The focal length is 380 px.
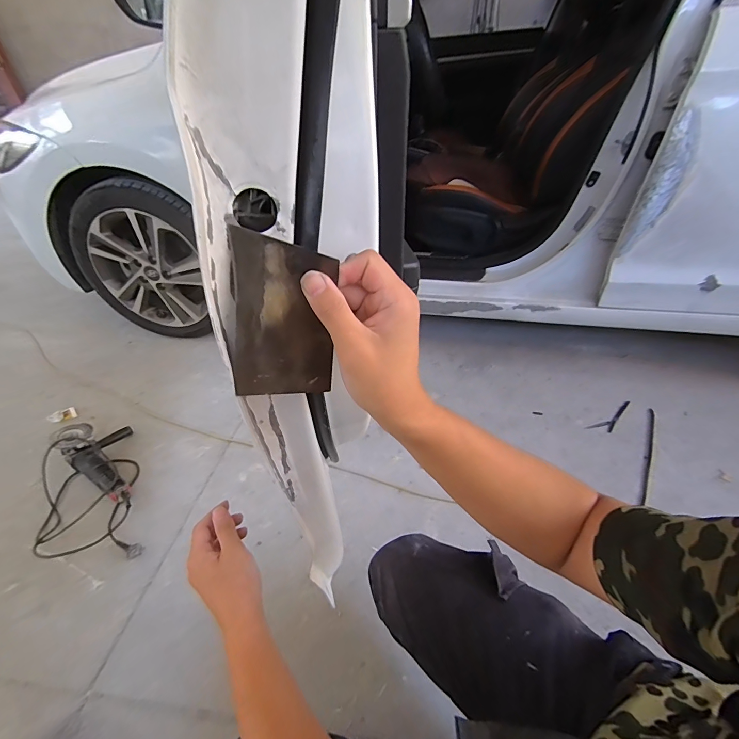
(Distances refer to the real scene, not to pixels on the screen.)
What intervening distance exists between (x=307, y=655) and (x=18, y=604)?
0.63 meters

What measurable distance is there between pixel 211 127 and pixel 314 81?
0.206ft

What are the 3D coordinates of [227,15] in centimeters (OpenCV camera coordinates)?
(-6.5, -16.1, 17.1)

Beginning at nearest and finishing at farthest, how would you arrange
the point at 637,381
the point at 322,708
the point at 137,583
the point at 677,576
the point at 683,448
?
1. the point at 677,576
2. the point at 322,708
3. the point at 137,583
4. the point at 683,448
5. the point at 637,381

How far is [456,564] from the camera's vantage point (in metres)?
0.61

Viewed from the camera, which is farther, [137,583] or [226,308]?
[137,583]

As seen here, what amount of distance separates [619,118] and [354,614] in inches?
54.54

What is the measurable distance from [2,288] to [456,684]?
2114 mm

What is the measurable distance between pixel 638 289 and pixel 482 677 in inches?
44.58

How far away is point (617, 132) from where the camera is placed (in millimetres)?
980

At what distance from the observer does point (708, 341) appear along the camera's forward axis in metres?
1.30

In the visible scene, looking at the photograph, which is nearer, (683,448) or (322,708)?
(322,708)

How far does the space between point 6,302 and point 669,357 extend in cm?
263.9

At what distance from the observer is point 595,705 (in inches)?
17.12

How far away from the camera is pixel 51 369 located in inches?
53.94

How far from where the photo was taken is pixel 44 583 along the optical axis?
0.83 m

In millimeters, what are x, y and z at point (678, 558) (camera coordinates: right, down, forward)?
(208, 127, 253)

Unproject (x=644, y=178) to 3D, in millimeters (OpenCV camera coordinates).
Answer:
(700, -486, 955)

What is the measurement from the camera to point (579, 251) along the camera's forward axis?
111.2 cm

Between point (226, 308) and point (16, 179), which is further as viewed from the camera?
point (16, 179)

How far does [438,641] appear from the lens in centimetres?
54.5

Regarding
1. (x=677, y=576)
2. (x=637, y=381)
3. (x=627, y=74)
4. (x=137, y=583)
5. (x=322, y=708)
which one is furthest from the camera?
(x=637, y=381)

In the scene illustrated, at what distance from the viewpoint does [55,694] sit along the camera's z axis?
0.70m
